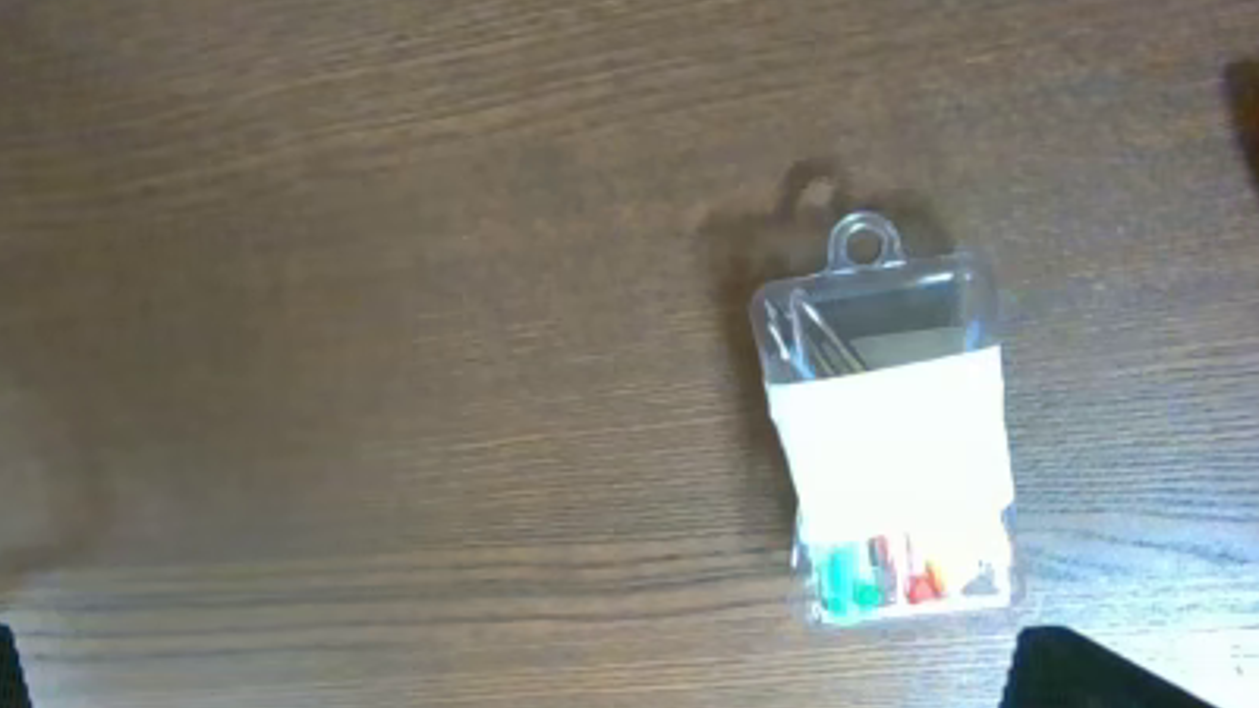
Could you tell me whether the case would fit into a gap 10 cm wide?
Answer: Yes
Next: overall length of the case. I need it in cm.
Answer: 12.5 cm
